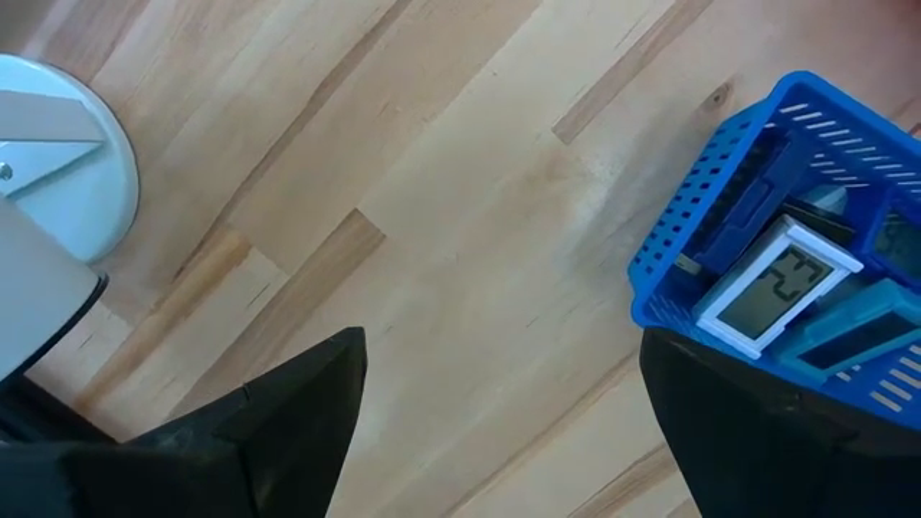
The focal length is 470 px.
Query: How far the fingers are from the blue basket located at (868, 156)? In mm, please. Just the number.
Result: 191
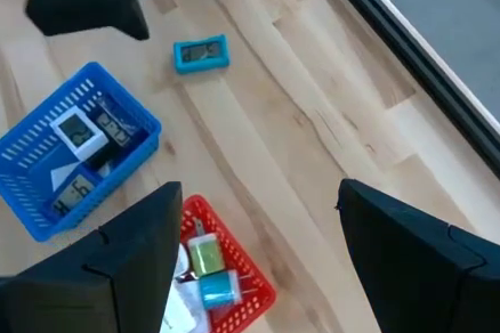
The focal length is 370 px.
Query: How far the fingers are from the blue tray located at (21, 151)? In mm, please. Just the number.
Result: 364
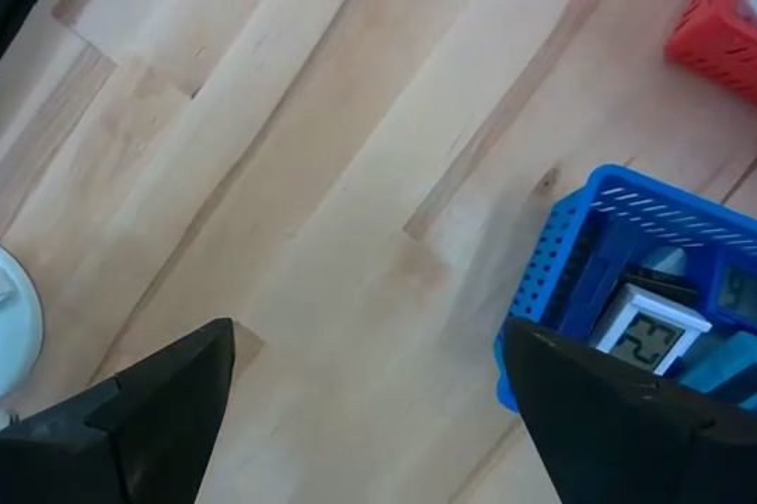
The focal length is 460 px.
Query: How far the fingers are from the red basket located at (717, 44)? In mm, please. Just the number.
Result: 223
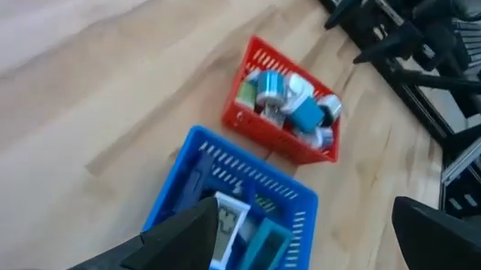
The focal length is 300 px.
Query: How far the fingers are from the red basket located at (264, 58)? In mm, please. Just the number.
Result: 308
